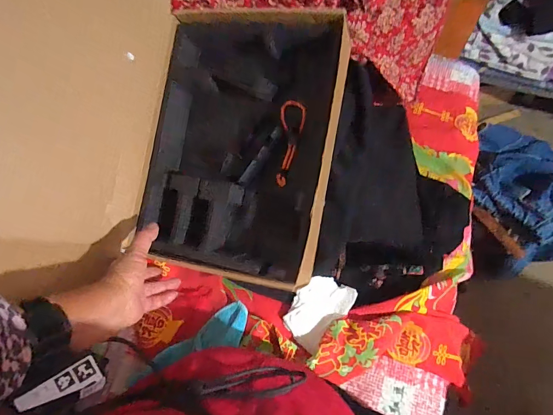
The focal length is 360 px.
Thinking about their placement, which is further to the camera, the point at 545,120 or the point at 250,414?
the point at 545,120

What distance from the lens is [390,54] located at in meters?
0.698

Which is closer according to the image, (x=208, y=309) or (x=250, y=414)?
(x=250, y=414)

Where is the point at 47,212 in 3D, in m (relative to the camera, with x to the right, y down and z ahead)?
(-0.285, 0.006, 0.444)

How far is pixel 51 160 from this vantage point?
1.432ft

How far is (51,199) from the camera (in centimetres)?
44.5

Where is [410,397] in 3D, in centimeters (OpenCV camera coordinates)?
(20.2, 28.5, 53.3)

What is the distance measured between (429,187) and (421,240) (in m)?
0.093

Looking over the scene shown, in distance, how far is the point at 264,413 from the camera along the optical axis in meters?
0.363

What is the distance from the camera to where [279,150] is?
516 millimetres

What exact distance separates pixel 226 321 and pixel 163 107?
33.6cm

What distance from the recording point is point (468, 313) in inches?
40.10

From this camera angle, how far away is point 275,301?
1.863ft

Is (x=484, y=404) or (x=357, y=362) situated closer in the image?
(x=357, y=362)

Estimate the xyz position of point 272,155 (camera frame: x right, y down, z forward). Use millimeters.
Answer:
(-6, -76, 517)

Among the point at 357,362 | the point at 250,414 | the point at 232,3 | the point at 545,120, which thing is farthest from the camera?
the point at 545,120

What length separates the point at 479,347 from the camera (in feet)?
3.201

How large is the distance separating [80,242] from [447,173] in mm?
625

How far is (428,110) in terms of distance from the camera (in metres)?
0.732

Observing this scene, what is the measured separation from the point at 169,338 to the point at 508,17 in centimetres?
107.8

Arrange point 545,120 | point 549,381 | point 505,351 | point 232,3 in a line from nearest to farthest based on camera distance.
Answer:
point 232,3 < point 549,381 < point 505,351 < point 545,120

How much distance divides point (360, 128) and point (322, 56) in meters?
0.129

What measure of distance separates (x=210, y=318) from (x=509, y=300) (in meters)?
0.834
